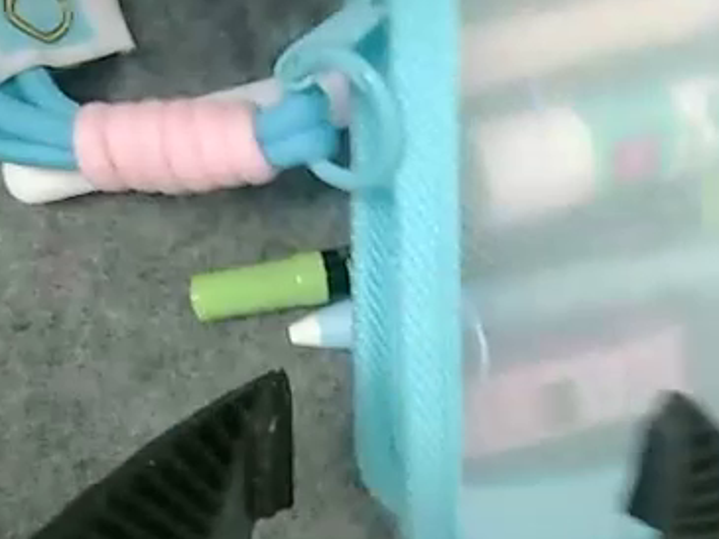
Input: Who's farther from the camera here, the point at (x=595, y=400) or the point at (x=101, y=164)?
Output: The point at (x=595, y=400).
Input: Distance of the point at (x=595, y=400) relative to the point at (x=18, y=479)? Round it.
Output: 5 inches.
Input: Say the depth of the point at (x=538, y=374). Round it.
Output: 7 inches.
Input: Tell me how far into the scene the point at (x=499, y=538) sits, measured from the camera. Round it.
Output: 7 inches.
Input: How far away from the viewer does the point at (x=213, y=384) sit? Round it.
Output: 7 inches.
Input: Give me the range from the camera to the point at (x=489, y=418). Round it.
Output: 7 inches.
Input: the depth at the point at (x=18, y=479)? Round it.
Output: 7 inches.
